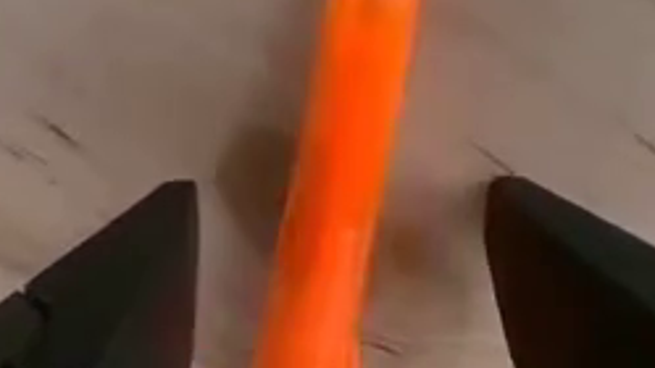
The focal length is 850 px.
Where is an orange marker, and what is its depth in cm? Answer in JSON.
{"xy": [332, 224], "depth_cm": 10.4}
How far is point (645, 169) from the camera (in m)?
0.107
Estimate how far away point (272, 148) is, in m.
0.112
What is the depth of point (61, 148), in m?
0.115
